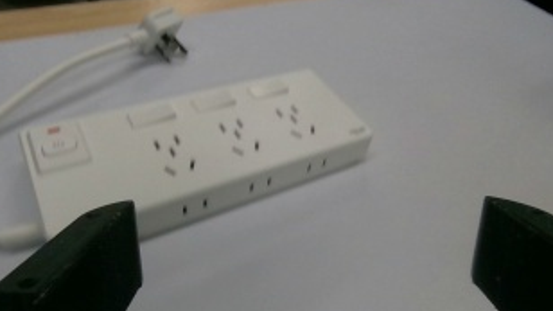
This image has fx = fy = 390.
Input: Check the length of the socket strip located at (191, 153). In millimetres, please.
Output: around 210 millimetres
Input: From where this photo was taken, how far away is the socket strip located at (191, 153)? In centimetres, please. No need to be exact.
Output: It's about 24 centimetres away.
